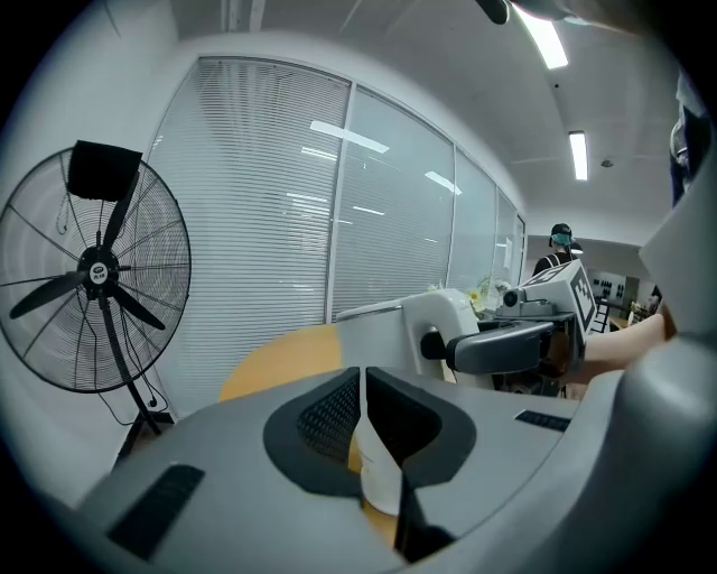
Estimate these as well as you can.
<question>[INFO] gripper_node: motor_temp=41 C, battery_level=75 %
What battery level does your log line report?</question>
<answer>The log line reports a battery level of 75 %.</answer>
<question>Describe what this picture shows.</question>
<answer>It is a fisheye view past a grey gripper with dark jaws into a white-walled room with a big fan, a glass partition and a person in the background.</answer>
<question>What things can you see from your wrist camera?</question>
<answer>I can see a large black fan, glass panels with blinds, ceiling lights, a person in a dark cap, some gripper jaws and a white object between them.</answer>
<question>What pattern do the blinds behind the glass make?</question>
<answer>They make a pattern of thin horizontal stripes.</answer>
<question>What distance is the spot at pixel (510,220) from the camera at?</question>
<answer>206.0 cm</answer>
<question>depth from camera for the spot at pixel (242,376)</question>
<answer>41.0 cm</answer>
<question>camera to the point at (437,327) distance pls</question>
<answer>13.5 cm</answer>
<question>distance camera the spot at pixel (427,250)</question>
<answer>123.4 cm</answer>
